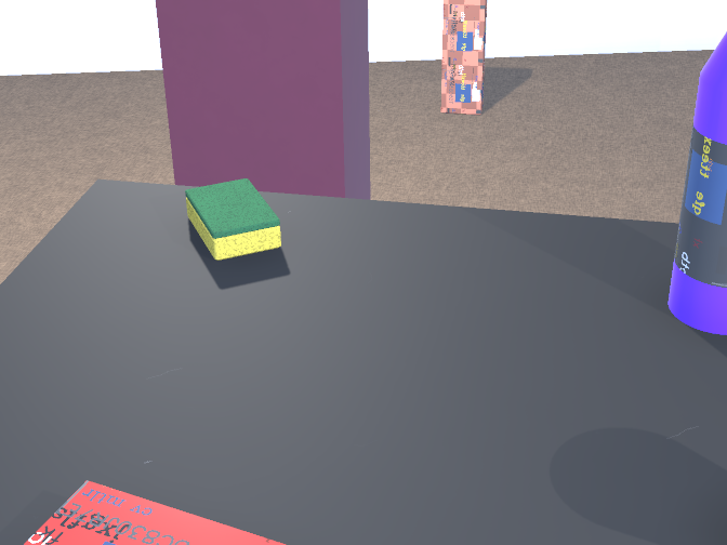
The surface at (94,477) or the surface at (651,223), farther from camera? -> The surface at (651,223).
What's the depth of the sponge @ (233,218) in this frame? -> 0.971 m.
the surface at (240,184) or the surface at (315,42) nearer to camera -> The surface at (240,184).
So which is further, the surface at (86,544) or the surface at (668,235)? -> The surface at (668,235).
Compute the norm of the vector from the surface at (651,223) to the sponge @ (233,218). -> 0.366 m.
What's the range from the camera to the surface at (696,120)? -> 0.811 m.
